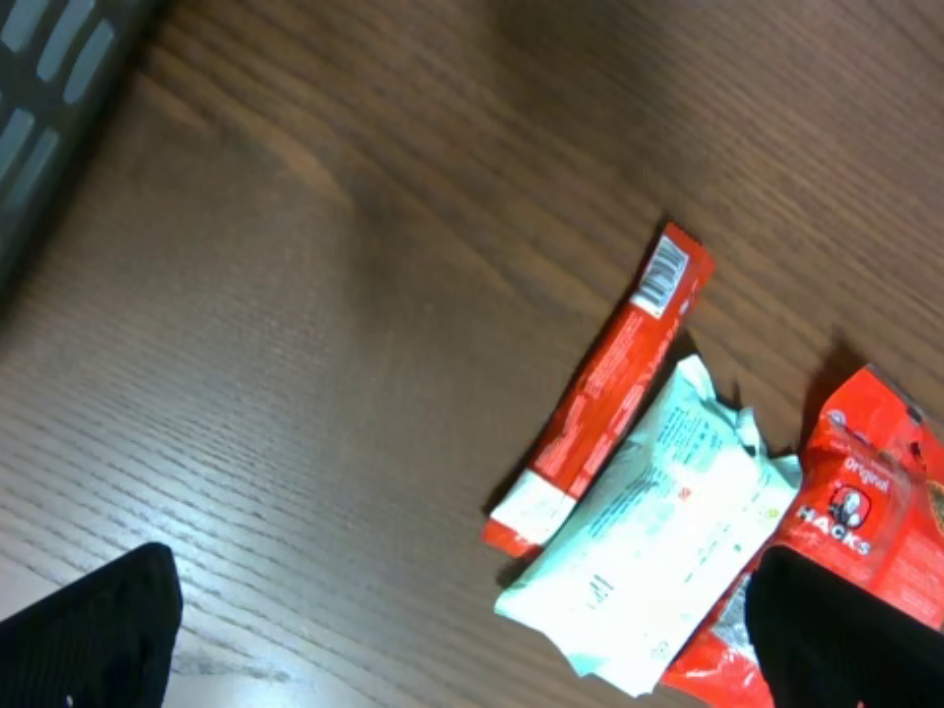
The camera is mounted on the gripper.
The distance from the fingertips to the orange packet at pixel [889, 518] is 25.7 centimeters.
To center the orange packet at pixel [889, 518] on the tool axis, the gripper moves 18.5 centimeters right and 10.9 centimeters down.
